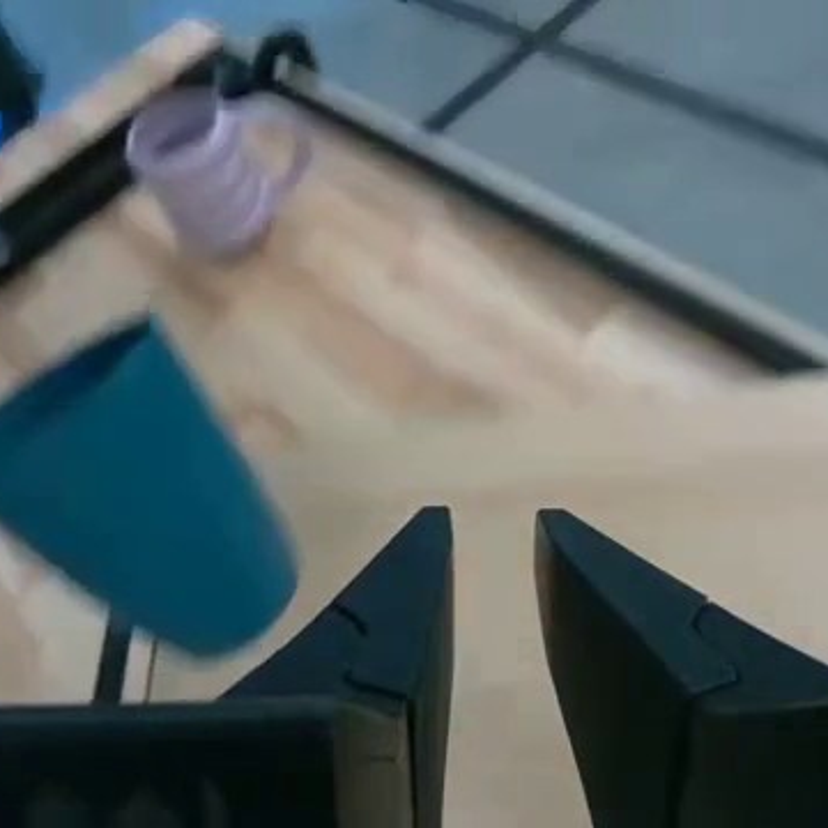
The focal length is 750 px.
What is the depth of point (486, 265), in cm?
58.4
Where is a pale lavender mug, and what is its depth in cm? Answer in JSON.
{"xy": [217, 192], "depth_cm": 58.4}
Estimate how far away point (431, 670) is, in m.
0.067
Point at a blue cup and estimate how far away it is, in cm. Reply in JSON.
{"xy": [109, 474], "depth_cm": 21.0}
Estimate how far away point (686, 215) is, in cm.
168.5
